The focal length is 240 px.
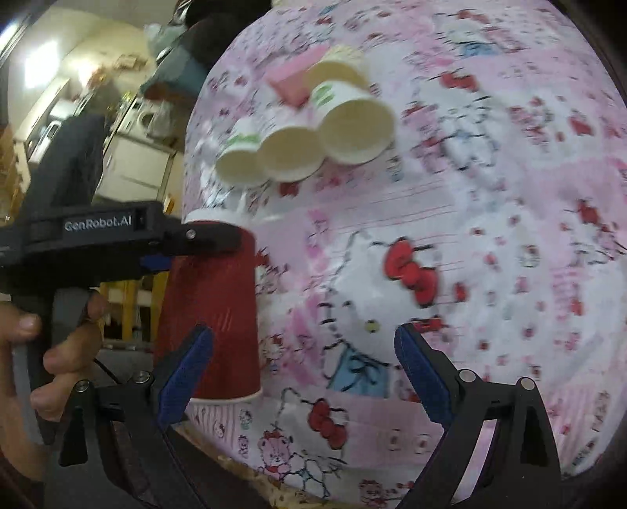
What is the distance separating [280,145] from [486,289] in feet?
0.698

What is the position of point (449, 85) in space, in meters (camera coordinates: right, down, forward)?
(0.152, -0.182, 0.167)

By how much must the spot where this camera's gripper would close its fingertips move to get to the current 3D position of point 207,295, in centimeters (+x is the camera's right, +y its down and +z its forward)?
(-6.4, -1.3, 2.0)

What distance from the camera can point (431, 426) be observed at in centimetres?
11.9

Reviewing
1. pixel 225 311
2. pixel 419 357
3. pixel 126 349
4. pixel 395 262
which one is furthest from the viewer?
pixel 126 349

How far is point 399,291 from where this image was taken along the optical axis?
16.8 centimetres

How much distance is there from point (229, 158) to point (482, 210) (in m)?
0.264

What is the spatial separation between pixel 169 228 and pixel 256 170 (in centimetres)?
18.8

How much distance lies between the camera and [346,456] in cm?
15.0

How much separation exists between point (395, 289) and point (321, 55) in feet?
0.994

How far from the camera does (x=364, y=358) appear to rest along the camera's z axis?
171 millimetres

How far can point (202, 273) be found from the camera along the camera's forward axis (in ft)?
0.495

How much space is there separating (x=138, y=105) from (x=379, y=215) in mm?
3153

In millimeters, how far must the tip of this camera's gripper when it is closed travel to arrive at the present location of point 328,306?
71

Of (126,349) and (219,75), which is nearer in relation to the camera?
(219,75)

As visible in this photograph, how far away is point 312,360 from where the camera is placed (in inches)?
7.64

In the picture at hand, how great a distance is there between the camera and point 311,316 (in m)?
0.204

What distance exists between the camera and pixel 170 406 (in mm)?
63

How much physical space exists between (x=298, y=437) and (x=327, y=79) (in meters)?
0.359

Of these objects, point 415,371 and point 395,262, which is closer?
point 415,371

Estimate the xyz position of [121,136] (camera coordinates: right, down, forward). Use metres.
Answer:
(-1.952, -1.331, 1.770)

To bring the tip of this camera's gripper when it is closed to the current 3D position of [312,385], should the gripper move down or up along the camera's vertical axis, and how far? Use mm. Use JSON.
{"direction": "down", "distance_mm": 72}

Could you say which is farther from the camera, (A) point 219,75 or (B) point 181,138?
(B) point 181,138

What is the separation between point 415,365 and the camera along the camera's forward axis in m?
0.086

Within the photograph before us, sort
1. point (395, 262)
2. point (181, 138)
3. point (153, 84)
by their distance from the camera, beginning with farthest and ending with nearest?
point (181, 138), point (153, 84), point (395, 262)

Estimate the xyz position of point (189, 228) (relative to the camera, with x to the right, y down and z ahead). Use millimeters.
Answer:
(-66, -18, 128)

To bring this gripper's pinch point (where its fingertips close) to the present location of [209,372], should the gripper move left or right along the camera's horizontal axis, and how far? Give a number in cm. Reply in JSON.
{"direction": "left", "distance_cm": 6.1}
